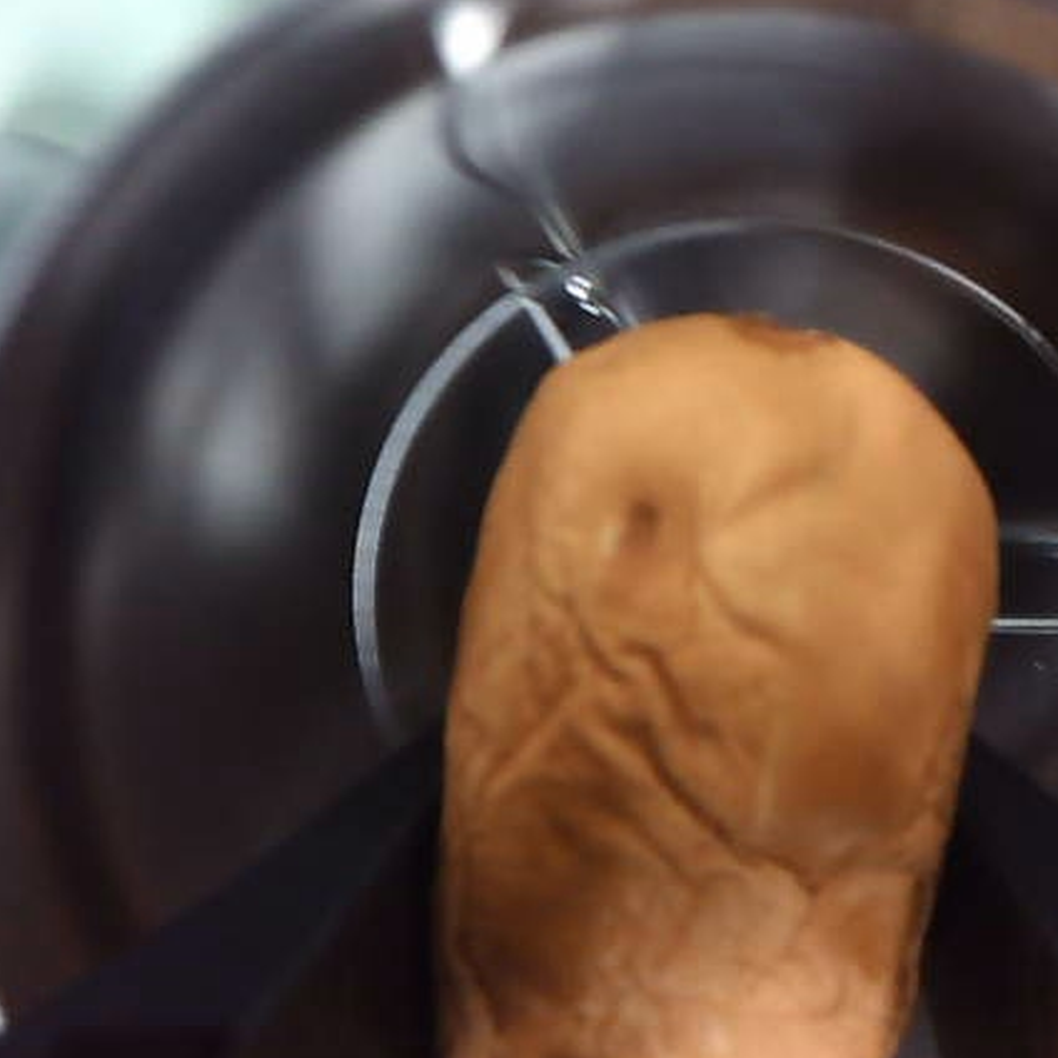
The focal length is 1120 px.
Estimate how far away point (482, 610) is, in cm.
8.3
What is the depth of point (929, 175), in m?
0.122
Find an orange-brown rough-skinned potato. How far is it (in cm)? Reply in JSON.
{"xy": [734, 585], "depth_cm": 7.3}
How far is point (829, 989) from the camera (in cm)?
7.9
